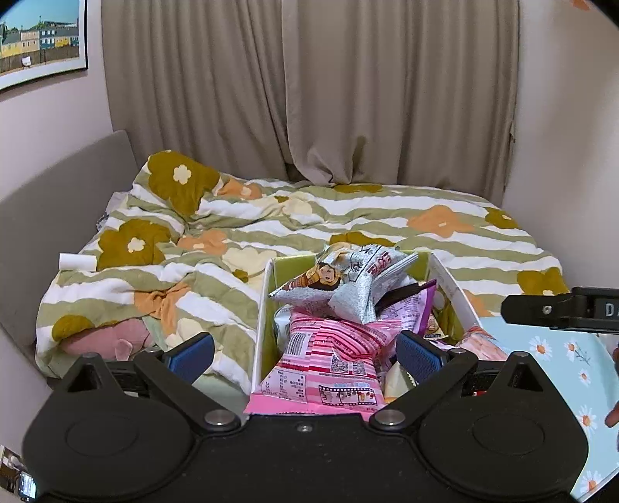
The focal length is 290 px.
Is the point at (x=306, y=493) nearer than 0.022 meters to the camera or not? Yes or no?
No
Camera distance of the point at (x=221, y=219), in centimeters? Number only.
105.8
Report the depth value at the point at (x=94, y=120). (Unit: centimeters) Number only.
101.1
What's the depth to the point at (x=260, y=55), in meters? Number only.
1.020
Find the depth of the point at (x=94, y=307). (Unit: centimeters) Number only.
59.0
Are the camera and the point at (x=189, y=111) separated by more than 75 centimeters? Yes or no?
Yes
